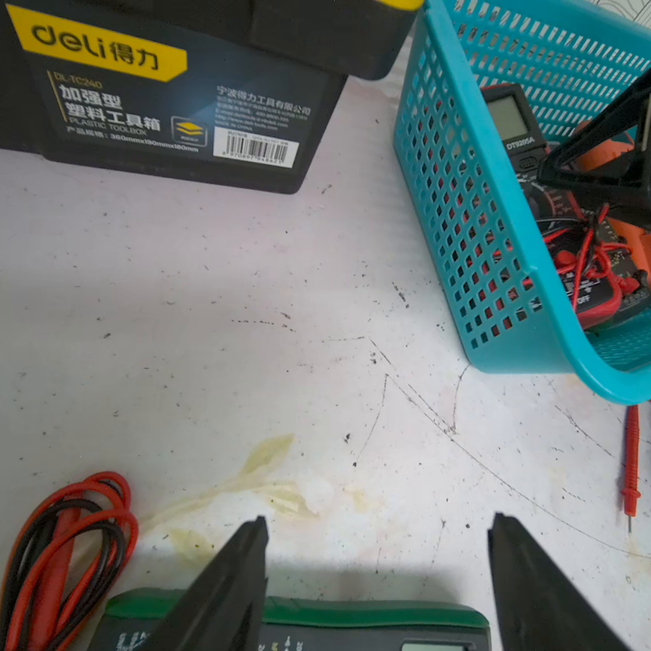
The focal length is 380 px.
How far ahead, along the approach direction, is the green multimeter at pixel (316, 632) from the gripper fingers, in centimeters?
Roughly 2.1 centimeters.
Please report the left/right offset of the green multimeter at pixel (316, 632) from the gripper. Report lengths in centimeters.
2.6 centimeters to the left.
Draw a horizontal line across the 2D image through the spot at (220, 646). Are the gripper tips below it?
No.
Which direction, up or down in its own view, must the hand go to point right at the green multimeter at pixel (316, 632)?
Down.
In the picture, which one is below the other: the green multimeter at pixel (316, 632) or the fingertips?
The green multimeter at pixel (316, 632).
